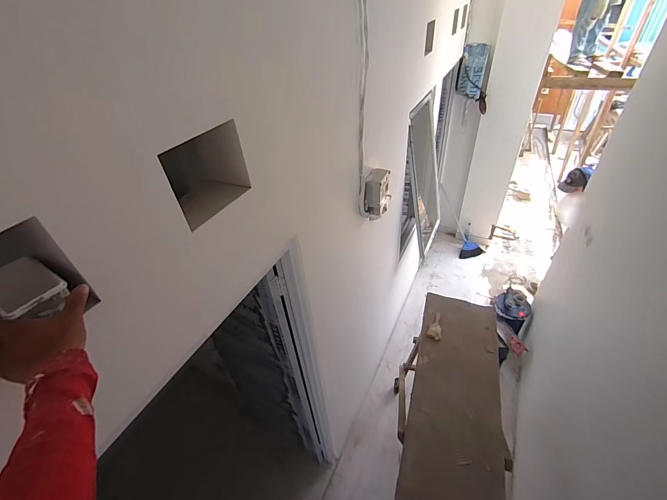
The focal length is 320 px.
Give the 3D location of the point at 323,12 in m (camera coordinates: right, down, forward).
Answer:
(-0.032, -0.795, 1.047)

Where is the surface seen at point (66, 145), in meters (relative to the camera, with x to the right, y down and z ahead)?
(-0.382, -0.151, 0.460)

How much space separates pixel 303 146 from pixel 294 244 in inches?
18.02

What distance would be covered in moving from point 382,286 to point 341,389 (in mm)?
822

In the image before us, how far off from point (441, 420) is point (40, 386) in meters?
1.452

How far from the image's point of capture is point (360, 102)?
4.108ft

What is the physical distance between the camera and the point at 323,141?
1302 mm

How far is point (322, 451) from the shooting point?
226.1 centimetres

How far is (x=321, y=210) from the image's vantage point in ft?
4.922

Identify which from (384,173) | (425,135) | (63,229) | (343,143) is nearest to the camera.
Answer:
(63,229)

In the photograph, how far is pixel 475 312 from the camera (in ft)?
5.897

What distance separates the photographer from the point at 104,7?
0.458 metres

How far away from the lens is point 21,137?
409mm

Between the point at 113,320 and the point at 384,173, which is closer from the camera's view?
the point at 113,320

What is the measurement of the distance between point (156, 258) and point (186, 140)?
9.00 inches

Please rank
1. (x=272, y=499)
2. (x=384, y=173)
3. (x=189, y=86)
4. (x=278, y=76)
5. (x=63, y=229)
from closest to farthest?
(x=63, y=229), (x=189, y=86), (x=278, y=76), (x=384, y=173), (x=272, y=499)

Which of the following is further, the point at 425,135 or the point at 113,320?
the point at 425,135

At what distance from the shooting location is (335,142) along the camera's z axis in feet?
4.354

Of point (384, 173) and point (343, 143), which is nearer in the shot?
point (343, 143)

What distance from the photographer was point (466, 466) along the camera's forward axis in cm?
129.4

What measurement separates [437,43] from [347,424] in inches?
107.44

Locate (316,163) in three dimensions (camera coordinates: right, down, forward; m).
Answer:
(-0.070, -0.370, 1.356)

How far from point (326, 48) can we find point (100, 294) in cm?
105.4
